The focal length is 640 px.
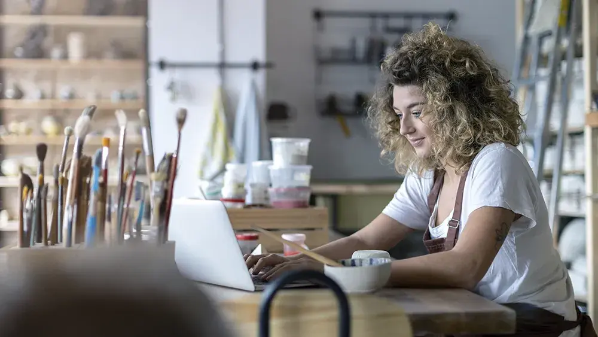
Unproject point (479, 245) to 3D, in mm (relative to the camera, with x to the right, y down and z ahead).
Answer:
(368, 158, 1309)

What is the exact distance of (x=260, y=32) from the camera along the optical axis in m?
4.21

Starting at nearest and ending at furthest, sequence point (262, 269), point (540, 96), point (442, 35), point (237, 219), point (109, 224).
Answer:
point (109, 224), point (262, 269), point (442, 35), point (237, 219), point (540, 96)

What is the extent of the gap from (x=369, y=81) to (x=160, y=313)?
4.72 m

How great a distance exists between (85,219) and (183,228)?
0.19 meters

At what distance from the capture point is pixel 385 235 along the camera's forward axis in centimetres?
185

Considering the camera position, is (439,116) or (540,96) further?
(540,96)

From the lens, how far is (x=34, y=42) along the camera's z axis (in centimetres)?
432

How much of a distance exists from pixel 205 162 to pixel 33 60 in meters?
1.40

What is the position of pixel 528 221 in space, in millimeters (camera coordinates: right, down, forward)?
(510, 117, 1425)

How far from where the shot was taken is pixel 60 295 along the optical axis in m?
0.41

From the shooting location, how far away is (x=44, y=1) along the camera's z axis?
4.43 meters

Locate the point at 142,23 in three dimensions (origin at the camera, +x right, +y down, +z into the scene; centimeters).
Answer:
(-106, -98, 432)

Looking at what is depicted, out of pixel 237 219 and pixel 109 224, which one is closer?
pixel 109 224

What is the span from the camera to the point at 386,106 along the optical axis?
6.25 feet

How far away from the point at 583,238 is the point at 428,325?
2.74 m

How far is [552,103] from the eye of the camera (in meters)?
3.41

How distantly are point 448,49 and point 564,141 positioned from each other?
2002 mm

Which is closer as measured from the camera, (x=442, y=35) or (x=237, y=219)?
(x=442, y=35)

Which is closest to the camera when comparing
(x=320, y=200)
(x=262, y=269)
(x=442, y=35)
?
(x=262, y=269)

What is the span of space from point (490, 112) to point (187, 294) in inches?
51.0

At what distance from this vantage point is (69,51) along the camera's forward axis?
4.35 metres

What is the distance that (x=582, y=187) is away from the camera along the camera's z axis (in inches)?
135
